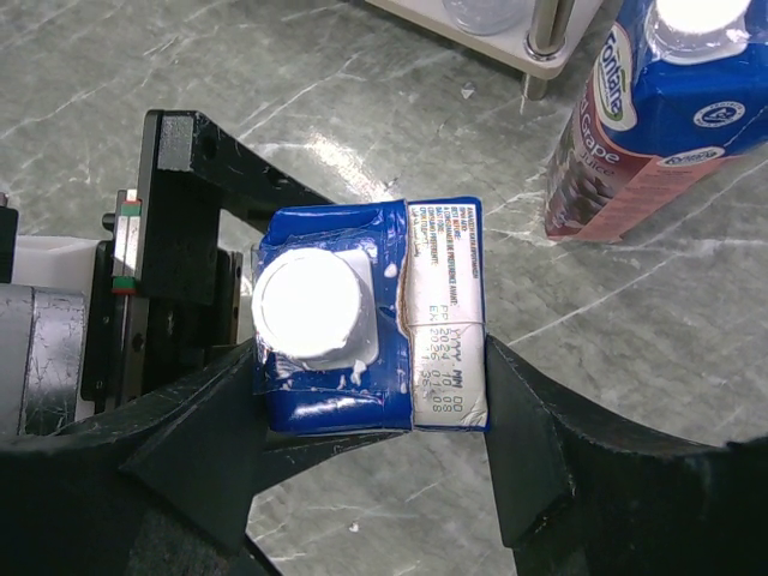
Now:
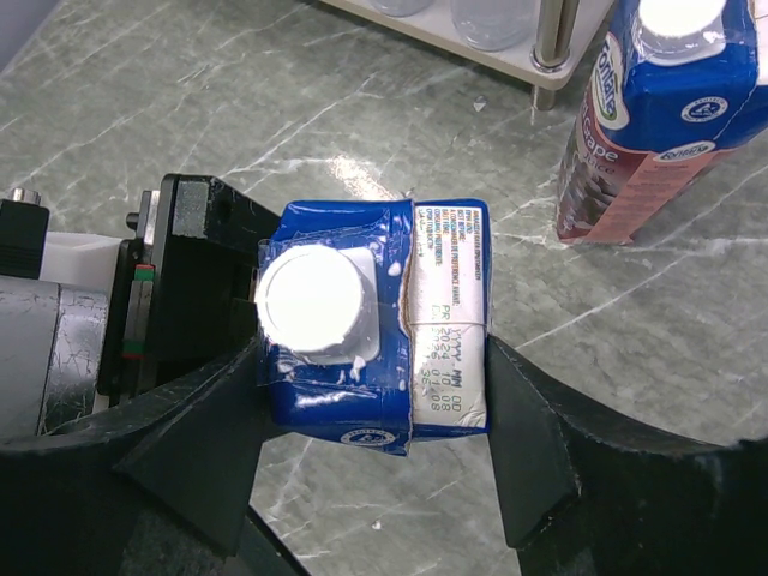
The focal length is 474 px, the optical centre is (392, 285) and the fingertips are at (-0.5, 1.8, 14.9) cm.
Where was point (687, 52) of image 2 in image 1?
[705, 50]
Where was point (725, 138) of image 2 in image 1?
[736, 145]
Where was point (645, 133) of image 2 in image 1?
[652, 136]
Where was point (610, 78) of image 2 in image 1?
[615, 74]
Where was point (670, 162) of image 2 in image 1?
[674, 167]
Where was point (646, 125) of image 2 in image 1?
[654, 128]
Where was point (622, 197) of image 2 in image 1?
[618, 199]
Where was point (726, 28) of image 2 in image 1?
[748, 26]
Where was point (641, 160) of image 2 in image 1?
[644, 163]
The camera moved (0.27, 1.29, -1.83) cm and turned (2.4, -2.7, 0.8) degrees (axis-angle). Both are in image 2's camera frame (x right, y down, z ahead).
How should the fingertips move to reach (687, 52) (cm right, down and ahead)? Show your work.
In image 1: (705, 50)
Lens distortion: small
Without the rotation = (705, 50) rotated by (-2.4, 2.7, -0.8) degrees = (728, 63)
Disparity in x = 728 − 687 = 41 px
Pixels from centre = 728 − 392 = 336 px
Depth = (focal length × move right − pixels from centre × move ahead) / disparity = (474 × 0.27 − 336 × (-1.83)) / 41 = (127.98 − (-614.88)) / 41 = 742.86 / 41 = 18.1 cm
Right of the camera ≈ 11.4 cm
Down from the camera ≈ -9.0 cm
From the fingertips = (right, down, depth) − fingertips = (11.4, -9.0, 18.1) − (-0.5, 1.8, 14.9) = (11.9, -10.8, 3.2) cm
Would closing now pinch that exact spot? no
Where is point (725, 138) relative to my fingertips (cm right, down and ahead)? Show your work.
In image 1: (736, 145)
Lens distortion: small
Without the rotation = (736, 145) rotated by (-2.4, 2.7, -0.8) degrees = (765, 157)
Disparity in x = 765 − 725 = 40 px
Pixels from centre = 765 − 392 = 373 px
Depth = (focal length × move right − pixels from centre × move ahead) / disparity = (474 × 0.27 − 373 × (-1.83)) / 40 = (127.98 − (-682.59)) / 40 = 810.57 / 40 = 20.3 cm
Right of the camera ≈ 14.5 cm
Down from the camera ≈ -6.4 cm
From the fingertips = (right, down, depth) − fingertips = (14.5, -6.4, 20.3) − (-0.5, 1.8, 14.9) = (15.0, -8.2, 5.4) cm
Would closing now pinch that exact spot? no
